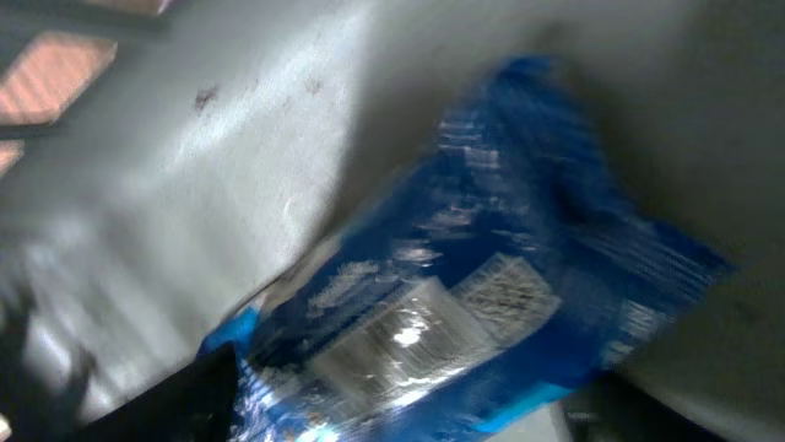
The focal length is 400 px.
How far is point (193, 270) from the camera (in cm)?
11.2
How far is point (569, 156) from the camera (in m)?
0.062
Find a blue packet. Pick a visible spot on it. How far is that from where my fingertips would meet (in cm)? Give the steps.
Where the fingertips would meet: at (391, 362), depth ≈ 9.5 cm
Blue packet: at (497, 283), depth ≈ 6.3 cm
Forward = object depth - fingertip depth = 6.3 - 9.5 = -3.2 cm
Right of the fingertips ≈ 1.7 cm
Down from the fingertips ≈ -2.4 cm
Total distance = sqrt(forward^2 + right^2 + down^2) = sqrt((-3.2)^2 + 1.7^2 + (-2.4)^2) = 4.3 cm
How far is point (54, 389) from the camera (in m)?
0.146
